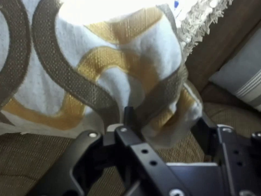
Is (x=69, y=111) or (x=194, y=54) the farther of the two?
(x=194, y=54)

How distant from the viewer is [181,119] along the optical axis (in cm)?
15.0

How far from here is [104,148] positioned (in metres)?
0.115

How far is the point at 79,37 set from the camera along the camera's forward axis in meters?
0.149

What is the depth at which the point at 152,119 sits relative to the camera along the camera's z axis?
15.3cm

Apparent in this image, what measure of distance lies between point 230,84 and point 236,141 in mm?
568

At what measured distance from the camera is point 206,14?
46.8 cm

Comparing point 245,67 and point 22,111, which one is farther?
point 245,67

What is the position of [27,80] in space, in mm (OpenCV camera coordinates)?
(-85, -15, 162)

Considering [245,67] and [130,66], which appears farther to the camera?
[245,67]

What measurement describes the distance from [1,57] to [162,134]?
14.3 centimetres

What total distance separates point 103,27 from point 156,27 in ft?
0.131

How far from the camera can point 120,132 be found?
12.2 cm

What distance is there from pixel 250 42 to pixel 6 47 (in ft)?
2.071

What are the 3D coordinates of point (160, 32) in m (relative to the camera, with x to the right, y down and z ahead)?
(0.021, -0.045, 0.140)

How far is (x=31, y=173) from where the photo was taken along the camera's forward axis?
1.077 ft

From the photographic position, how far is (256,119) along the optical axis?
0.635 meters
